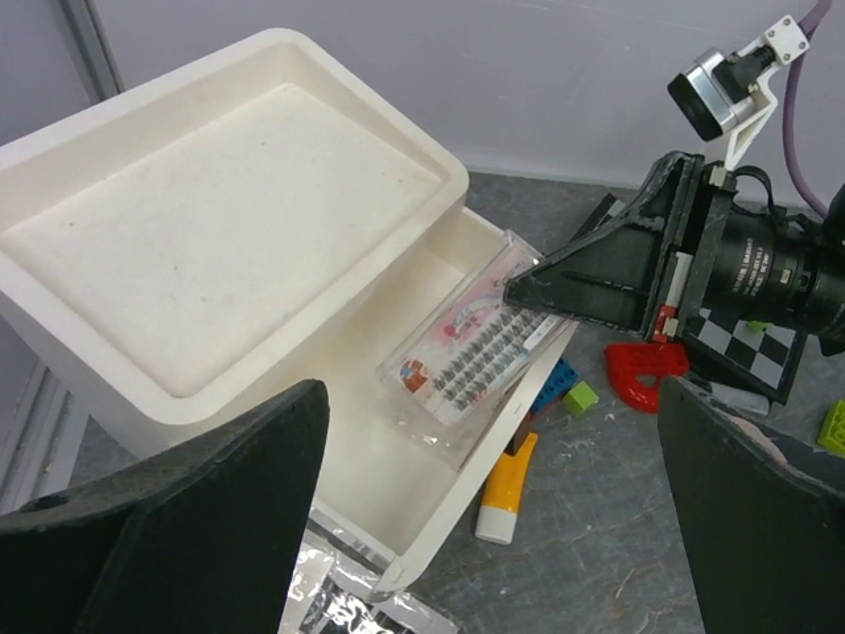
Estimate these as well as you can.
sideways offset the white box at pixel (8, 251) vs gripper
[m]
Left by 0.275 metres.

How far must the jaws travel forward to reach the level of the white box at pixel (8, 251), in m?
Roughly 0.155 metres.

